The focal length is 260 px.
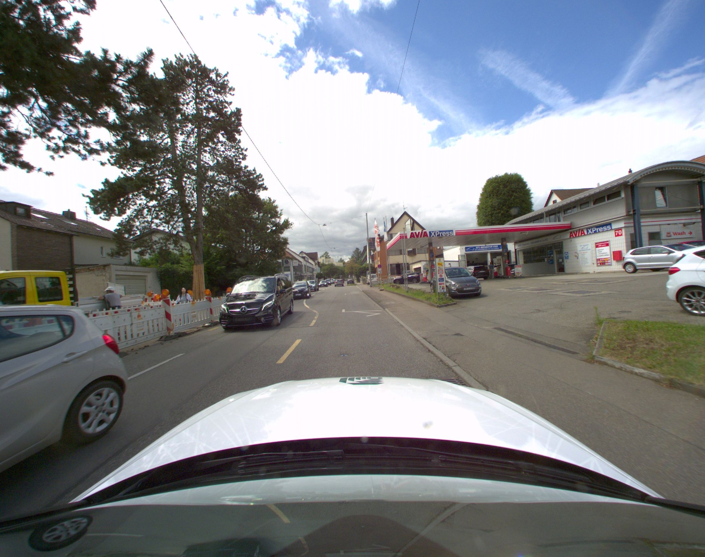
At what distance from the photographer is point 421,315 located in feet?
32.6

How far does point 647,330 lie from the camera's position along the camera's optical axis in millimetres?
4574

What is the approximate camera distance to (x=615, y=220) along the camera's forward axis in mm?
18491

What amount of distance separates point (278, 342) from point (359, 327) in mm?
2635

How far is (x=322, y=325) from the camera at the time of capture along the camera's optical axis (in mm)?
8956

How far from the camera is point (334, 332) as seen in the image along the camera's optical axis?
7668 millimetres

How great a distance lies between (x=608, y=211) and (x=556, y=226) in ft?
11.3

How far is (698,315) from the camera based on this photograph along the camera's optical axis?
537 centimetres

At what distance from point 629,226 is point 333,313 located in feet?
69.3

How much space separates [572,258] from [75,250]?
4678 cm

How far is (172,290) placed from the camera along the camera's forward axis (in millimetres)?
22944

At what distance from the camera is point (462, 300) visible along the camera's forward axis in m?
12.1

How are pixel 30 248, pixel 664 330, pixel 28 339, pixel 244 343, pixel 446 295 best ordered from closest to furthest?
pixel 28 339, pixel 664 330, pixel 244 343, pixel 446 295, pixel 30 248

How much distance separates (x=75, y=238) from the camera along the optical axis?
2657 cm

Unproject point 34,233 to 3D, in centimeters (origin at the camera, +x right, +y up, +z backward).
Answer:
(-2663, 355, -2177)

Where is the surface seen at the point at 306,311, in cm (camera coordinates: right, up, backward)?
(-264, -173, -1352)

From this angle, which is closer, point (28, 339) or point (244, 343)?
point (28, 339)

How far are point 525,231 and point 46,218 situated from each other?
4519 centimetres

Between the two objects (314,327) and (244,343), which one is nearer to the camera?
(244,343)

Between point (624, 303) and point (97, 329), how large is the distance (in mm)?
11239

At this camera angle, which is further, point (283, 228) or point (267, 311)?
point (283, 228)

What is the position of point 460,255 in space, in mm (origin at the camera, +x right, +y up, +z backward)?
(15930, 3228, -40692)

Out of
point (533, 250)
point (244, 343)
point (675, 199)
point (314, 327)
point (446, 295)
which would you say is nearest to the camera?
point (244, 343)
